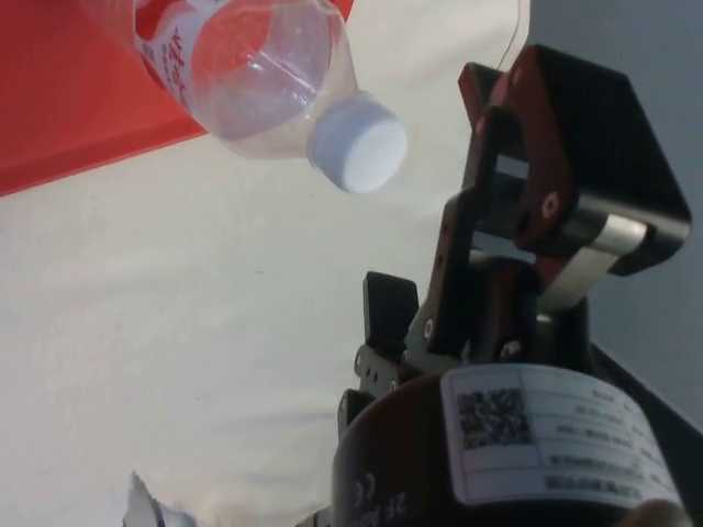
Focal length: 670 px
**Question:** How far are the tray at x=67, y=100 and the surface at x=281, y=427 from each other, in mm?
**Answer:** They're about 530 mm apart.

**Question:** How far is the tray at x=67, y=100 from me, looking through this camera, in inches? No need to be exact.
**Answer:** Maybe 16 in.

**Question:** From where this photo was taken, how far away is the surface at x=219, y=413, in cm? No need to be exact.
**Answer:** The camera is 72 cm from the surface at x=219, y=413.

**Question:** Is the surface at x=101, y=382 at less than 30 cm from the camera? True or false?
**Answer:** false

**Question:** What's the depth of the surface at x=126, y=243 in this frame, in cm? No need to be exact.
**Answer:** Looks like 49 cm.

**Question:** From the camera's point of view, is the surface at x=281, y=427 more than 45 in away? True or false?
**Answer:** false

